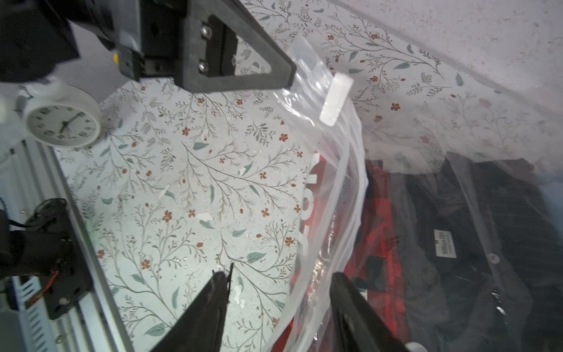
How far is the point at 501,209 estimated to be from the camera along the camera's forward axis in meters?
0.280

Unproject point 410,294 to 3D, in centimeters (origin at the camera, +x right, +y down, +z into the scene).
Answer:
(17.5, 15.1, 26.1)

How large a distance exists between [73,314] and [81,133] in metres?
0.314

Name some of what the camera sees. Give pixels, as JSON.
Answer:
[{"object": "folded shirt", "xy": [475, 232]}]

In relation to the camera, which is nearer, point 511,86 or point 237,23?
point 237,23

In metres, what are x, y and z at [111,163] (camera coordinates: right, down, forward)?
(-0.351, -0.019, 0.412)

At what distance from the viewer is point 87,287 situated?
0.323 metres

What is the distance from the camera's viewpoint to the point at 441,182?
0.311 metres

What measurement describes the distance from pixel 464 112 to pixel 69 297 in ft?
2.377

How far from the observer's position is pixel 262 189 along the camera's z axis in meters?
0.349

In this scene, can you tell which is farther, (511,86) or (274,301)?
(511,86)

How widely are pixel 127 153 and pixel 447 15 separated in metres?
0.684

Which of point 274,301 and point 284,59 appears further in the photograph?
point 274,301

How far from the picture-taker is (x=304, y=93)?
5.84 inches

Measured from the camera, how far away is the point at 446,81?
37.1 centimetres

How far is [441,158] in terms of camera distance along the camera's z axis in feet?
1.064

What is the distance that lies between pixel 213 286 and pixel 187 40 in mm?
138

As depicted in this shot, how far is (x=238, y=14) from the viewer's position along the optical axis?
123mm
